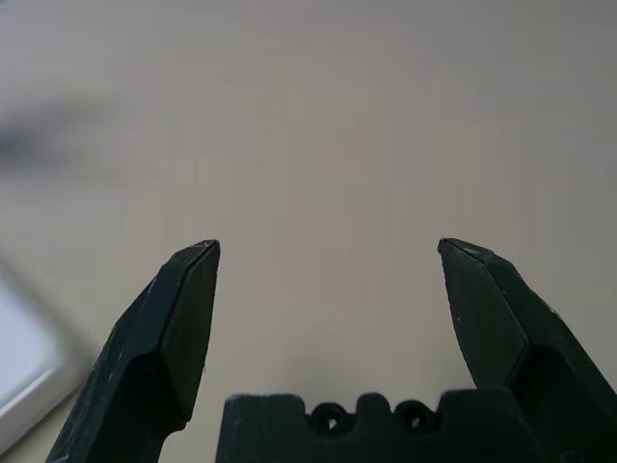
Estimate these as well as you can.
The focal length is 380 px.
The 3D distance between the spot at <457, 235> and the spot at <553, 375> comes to 8.0 in.
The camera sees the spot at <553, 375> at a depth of 2.9 in.
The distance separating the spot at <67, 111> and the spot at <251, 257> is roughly 10.6 in.
